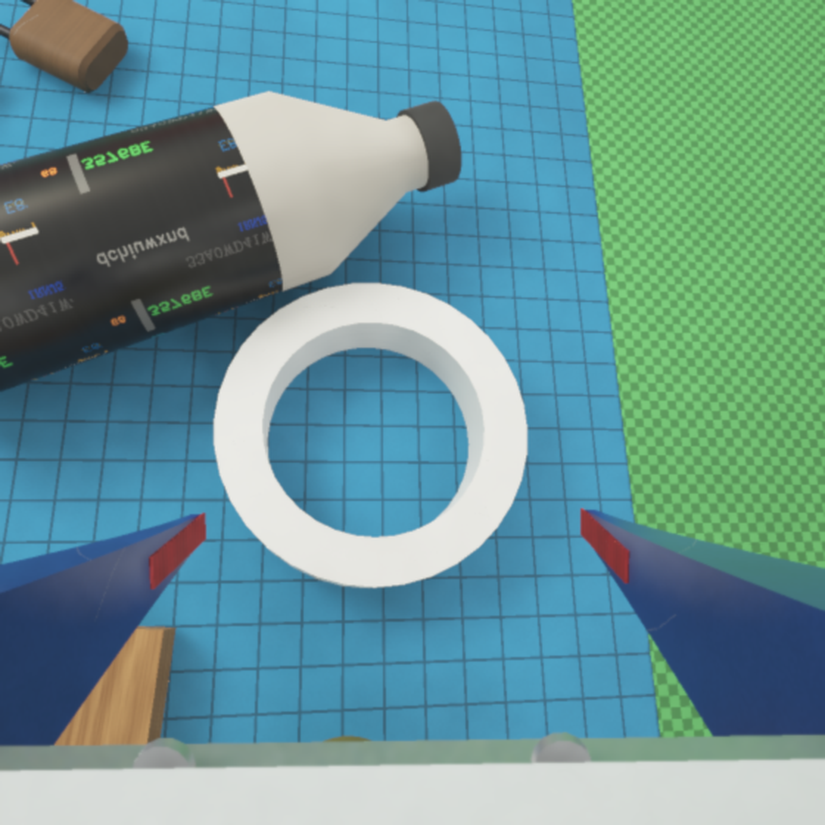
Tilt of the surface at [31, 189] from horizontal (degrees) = 8
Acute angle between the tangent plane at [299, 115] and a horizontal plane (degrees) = 28
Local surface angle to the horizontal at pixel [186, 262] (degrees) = 53
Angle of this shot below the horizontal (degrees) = 72
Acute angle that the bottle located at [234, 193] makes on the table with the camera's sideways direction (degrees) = 26
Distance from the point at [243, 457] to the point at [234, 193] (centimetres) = 8.2
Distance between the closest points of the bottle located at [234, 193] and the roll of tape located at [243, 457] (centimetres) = 0.5
